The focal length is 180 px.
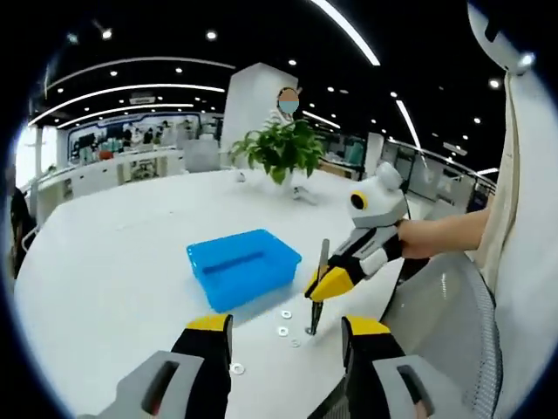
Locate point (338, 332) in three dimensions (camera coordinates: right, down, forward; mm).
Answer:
(74, 157, 236)

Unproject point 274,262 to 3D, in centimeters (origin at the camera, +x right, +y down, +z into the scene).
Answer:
(-3.0, 7.2, 36.5)

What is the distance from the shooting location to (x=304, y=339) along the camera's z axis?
0.724 feet

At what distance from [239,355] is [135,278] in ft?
0.778

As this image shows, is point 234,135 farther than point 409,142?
No

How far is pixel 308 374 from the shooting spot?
17.1cm

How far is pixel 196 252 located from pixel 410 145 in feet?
18.326

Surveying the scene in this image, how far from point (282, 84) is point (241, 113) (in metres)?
0.952

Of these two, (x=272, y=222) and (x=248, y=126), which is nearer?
(x=272, y=222)

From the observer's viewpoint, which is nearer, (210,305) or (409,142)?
(210,305)

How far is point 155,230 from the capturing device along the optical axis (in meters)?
0.388

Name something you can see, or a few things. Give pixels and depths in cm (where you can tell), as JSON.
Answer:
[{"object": "blue box", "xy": [242, 261], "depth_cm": 35.1}, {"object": "desk", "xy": [105, 254]}, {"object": "washers", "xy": [286, 313], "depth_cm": 25.9}]

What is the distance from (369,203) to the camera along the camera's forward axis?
216 millimetres

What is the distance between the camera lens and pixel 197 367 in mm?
49

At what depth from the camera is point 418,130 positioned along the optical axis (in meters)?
3.375

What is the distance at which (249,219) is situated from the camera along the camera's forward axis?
0.537 meters

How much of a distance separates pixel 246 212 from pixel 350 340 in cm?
54.2

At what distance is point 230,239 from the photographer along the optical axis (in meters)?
0.331
